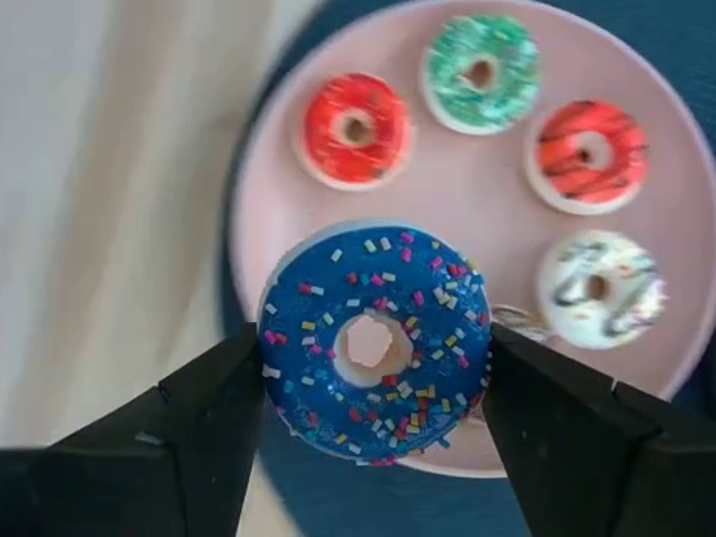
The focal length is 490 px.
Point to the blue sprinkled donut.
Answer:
(373, 346)

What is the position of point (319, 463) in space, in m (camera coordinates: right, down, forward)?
(-0.017, 0.086, 0.212)

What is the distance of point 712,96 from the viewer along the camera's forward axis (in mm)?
231

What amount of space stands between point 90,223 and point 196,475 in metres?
0.195

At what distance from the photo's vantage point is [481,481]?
0.214 metres

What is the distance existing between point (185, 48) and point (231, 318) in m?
0.131

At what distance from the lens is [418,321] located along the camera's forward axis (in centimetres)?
9.1

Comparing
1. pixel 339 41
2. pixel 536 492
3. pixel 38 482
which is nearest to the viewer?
pixel 38 482

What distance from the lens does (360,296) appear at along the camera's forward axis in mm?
90

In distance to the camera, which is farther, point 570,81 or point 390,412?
point 570,81

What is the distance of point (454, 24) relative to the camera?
200 millimetres

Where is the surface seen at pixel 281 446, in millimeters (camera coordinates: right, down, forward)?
(-34, 79, 212)

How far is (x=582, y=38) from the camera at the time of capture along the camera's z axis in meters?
0.203

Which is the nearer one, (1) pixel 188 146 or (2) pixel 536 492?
(2) pixel 536 492

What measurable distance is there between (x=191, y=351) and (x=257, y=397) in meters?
0.141

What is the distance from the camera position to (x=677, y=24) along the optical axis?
0.233 m

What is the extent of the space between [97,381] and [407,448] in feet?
0.577

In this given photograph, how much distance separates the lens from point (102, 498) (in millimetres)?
40
